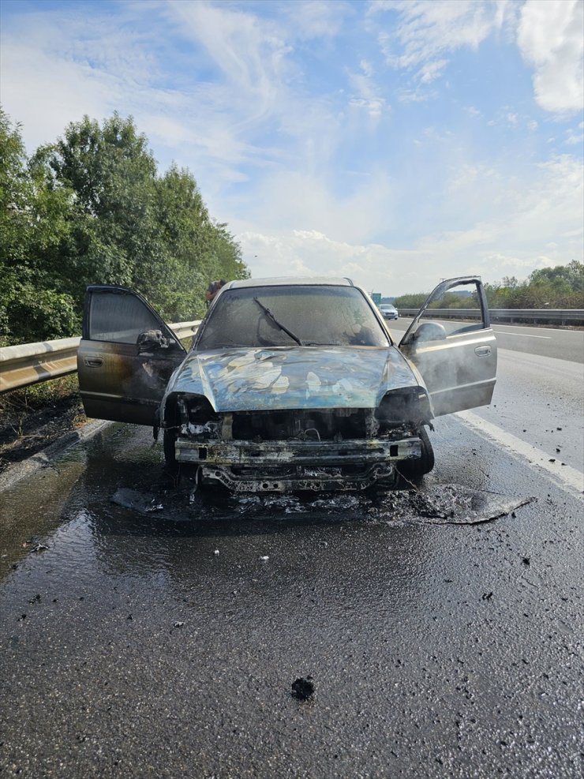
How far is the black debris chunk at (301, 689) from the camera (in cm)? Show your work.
Endpoints: (303, 677), (303, 701)
Physical size ≈ 8.4 cm
Size in the image = 701 - 677 = 24 px
Focal length ≈ 500 px
Depth = focal length · physical size / size in the image = 500 · 8.4 / 24 = 175.0 cm
